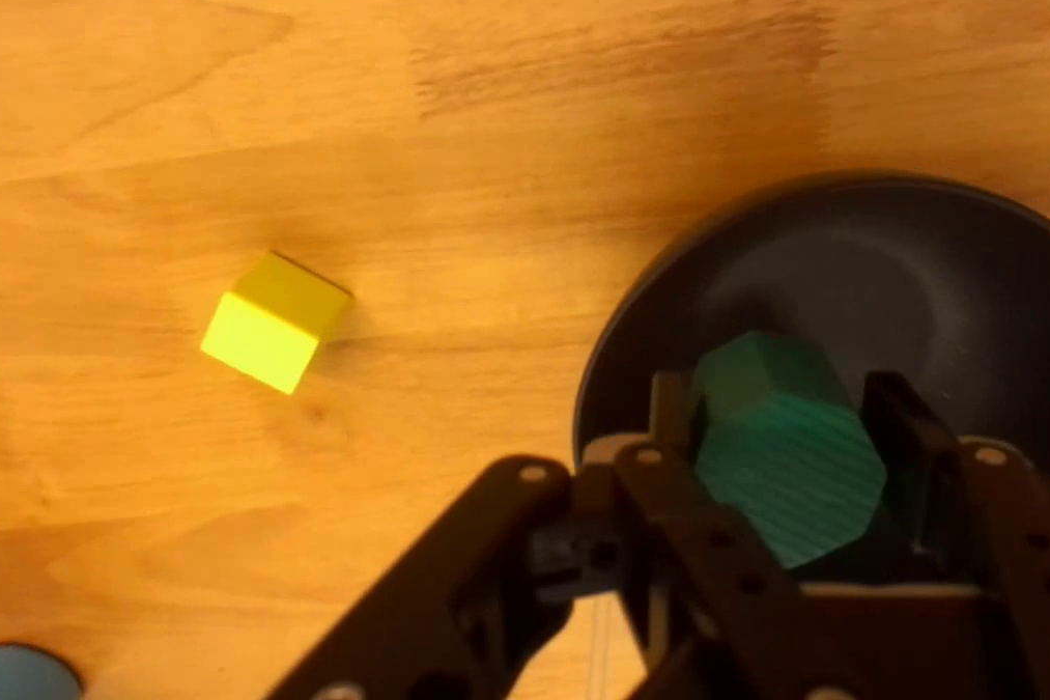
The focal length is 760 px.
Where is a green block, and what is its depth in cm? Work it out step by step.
Position in the image: (787, 471)
Edges: (722, 345), (834, 550)
Size in the image = sqrt((834 - 722)**2 + (550 - 345)**2) = 234 px
Physical size ~ 4.9 cm
Distance = focal length * physical size / size in the image = 760 * 4.9 / 234 = 15.9 cm
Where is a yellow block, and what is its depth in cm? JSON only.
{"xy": [276, 322], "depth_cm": 26.2}
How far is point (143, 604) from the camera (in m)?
0.372
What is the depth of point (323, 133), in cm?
25.7
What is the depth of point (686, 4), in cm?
23.5
